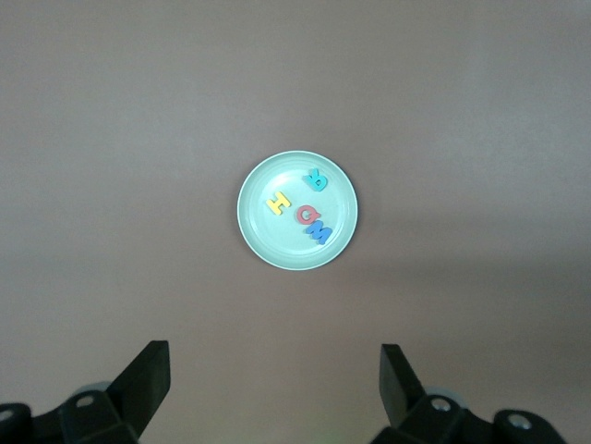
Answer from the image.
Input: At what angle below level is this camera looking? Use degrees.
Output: around 82°
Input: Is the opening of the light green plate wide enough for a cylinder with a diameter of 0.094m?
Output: yes
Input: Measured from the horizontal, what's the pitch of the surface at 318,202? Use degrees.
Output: around 1°
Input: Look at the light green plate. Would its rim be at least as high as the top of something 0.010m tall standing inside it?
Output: yes
